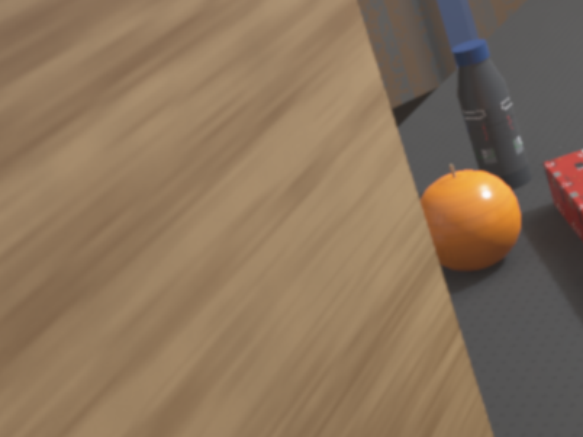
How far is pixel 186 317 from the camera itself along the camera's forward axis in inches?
12.00

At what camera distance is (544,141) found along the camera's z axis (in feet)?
3.900

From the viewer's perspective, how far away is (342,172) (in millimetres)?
387

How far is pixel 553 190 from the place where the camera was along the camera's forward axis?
102.2 centimetres

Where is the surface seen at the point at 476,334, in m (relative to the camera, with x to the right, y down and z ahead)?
(0.128, 0.080, 0.875)

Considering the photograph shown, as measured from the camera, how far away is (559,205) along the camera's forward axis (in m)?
1.016

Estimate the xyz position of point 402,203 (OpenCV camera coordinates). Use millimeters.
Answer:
(37, -5, 422)

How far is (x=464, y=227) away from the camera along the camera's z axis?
3.057ft

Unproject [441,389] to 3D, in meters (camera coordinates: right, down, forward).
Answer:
(0.051, 0.058, 0.431)

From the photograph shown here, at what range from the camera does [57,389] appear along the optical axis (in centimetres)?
26.1

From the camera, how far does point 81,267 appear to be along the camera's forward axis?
0.895ft

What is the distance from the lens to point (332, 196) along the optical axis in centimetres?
37.9
